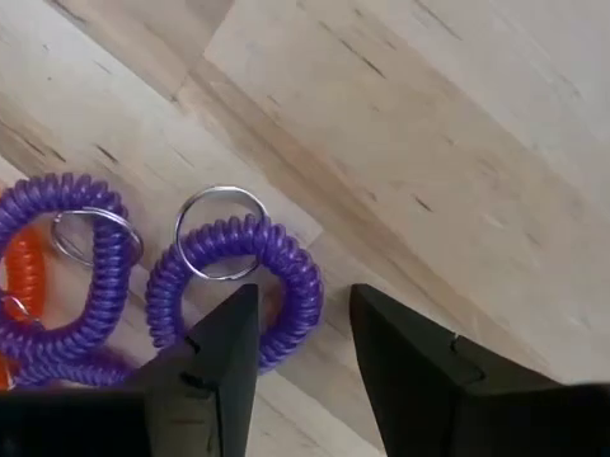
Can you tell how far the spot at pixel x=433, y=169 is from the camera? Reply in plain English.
Along the camera's viewing axis, the spot at pixel x=433, y=169 is 98 mm out.
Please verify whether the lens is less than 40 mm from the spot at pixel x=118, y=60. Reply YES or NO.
NO.
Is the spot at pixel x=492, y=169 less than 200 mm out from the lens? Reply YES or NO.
YES.
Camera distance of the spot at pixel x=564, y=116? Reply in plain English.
The depth at the spot at pixel x=564, y=116 is 90 mm.
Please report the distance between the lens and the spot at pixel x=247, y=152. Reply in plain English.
The depth at the spot at pixel x=247, y=152 is 101 mm.
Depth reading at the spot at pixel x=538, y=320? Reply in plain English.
The distance between the lens and the spot at pixel x=538, y=320 is 109 mm.
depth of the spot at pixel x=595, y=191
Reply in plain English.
The spot at pixel x=595, y=191 has a depth from the camera of 94 mm.
